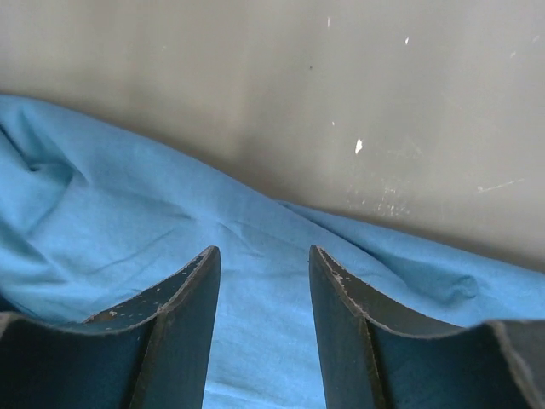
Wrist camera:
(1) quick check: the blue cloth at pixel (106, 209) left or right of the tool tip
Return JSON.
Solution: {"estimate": "left"}
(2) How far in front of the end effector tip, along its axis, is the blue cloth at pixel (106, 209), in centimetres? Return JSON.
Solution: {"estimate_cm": 2.2}
